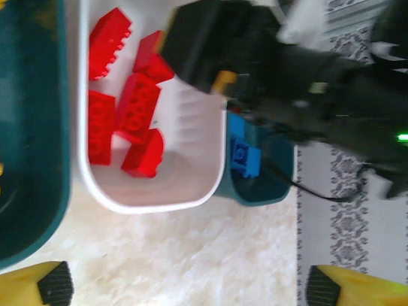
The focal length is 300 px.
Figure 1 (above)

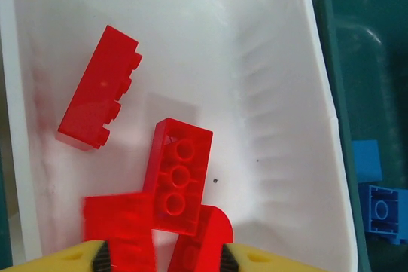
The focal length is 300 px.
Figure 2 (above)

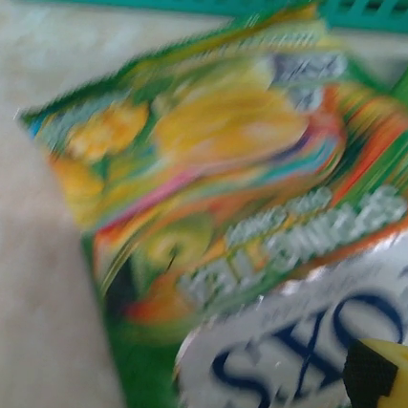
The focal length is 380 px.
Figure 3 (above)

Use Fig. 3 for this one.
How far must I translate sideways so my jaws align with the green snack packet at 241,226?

For the green snack packet at 241,226: 0.024 m right.

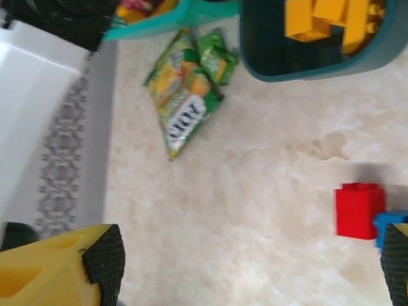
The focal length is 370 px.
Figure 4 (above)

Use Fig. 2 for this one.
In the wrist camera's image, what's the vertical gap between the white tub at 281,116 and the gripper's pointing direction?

A correction of 0.006 m up.

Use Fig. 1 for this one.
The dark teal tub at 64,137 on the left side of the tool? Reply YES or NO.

YES

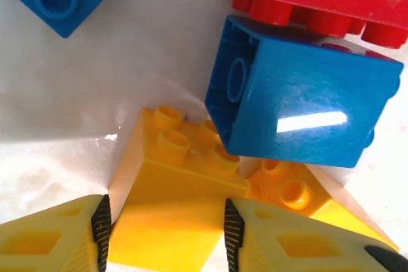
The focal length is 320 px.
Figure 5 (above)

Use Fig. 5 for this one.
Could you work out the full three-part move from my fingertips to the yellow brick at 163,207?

You'd move 0.001 m left, 0.004 m up and 0.002 m back.

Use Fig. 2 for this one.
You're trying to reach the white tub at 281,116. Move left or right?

Going by the photo, right.

